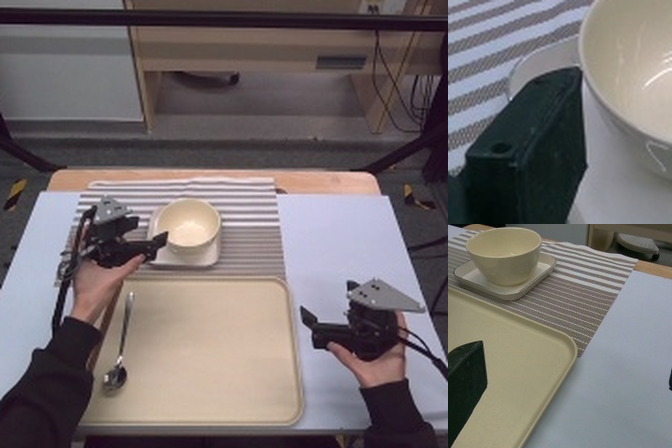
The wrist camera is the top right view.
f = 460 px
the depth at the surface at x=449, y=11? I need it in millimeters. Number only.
340
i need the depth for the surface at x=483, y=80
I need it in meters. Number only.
0.29
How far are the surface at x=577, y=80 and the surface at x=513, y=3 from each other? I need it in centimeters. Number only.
25
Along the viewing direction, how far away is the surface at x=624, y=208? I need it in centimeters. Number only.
22
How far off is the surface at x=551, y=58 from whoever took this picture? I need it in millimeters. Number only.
279
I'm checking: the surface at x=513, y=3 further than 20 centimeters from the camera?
yes
